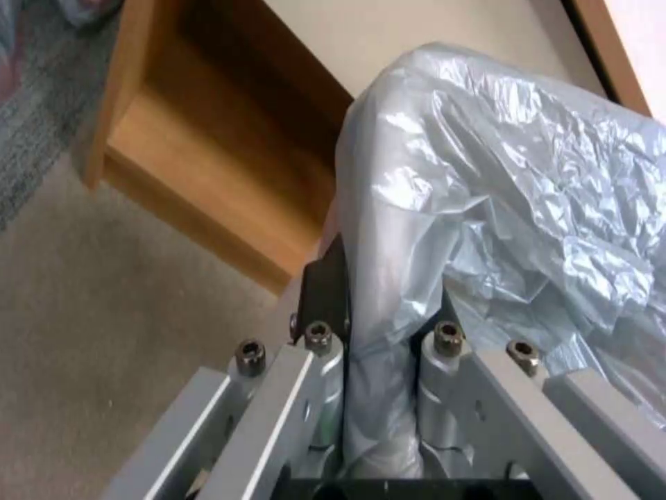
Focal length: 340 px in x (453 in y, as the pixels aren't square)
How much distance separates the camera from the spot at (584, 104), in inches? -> 4.9
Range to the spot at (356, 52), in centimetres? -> 27.5
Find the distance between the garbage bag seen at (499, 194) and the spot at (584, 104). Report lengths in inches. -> 1.7
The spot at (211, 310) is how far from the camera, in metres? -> 0.449
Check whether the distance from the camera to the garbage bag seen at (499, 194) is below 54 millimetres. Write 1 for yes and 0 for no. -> 0
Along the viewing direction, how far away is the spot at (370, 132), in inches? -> 4.2
